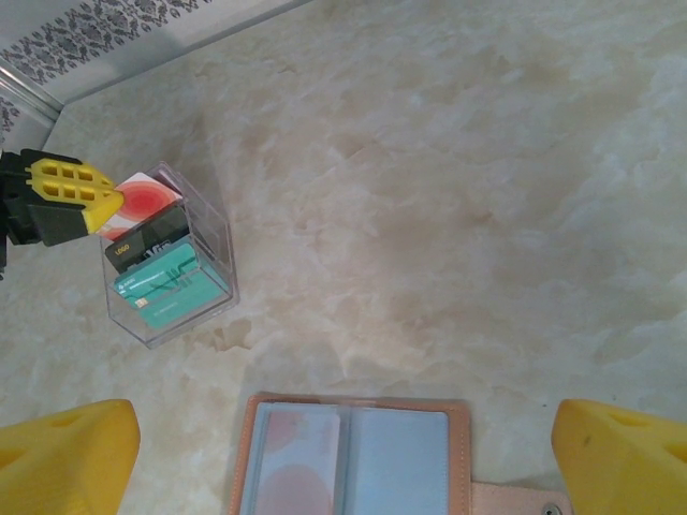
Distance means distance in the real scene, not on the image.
The distance of the point at 347,237 from the point at 290,437 is about 15.5cm.
Seen from the camera, the point at 347,237 lies at a depth of 34.3cm.
Comparing how far the point at 89,74 and the point at 218,245 are from the camera, the farther is the point at 89,74.
Seen from the camera, the point at 290,437 lies at a depth of 28.1cm.
The point at 137,165 lies at roughly 54.5cm from the camera.
The point at 353,315 has a depth from the camera of 31.0cm.
